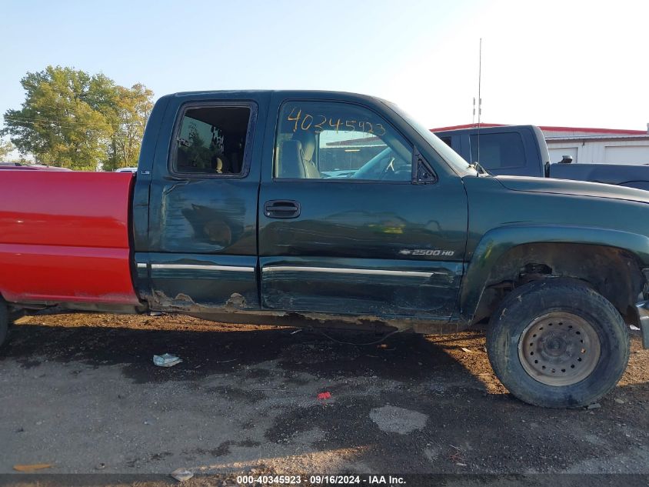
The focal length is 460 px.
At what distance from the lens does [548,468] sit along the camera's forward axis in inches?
98.5

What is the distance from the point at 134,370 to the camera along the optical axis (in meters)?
3.81

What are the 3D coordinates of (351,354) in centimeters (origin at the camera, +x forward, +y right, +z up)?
(419, 25, -100)

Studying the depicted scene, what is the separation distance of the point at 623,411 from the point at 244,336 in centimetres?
324

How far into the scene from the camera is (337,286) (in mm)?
3227

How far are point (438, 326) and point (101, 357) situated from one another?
293cm

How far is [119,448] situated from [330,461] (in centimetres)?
122

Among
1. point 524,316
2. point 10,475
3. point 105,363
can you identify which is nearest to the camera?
point 10,475

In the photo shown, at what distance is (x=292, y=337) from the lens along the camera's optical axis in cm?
462

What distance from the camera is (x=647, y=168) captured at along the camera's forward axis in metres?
6.57

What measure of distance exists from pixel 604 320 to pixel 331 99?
2400 mm

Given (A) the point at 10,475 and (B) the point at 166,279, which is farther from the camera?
(B) the point at 166,279

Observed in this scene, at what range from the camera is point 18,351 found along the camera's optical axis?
13.9 feet

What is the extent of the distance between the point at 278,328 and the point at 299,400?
1699 mm

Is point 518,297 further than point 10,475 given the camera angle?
Yes

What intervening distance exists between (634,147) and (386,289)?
20760 mm

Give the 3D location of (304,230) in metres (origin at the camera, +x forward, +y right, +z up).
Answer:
(3.20, -0.14, 0.09)

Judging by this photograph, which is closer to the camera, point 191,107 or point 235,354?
point 191,107

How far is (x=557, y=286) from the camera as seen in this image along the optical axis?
3.11m

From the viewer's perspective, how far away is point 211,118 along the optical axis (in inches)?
142

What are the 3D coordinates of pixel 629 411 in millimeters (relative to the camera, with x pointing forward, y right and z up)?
(3156, 2083, -1145)

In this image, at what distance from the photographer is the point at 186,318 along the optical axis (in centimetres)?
525

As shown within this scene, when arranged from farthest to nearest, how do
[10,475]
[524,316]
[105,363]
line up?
[105,363]
[524,316]
[10,475]
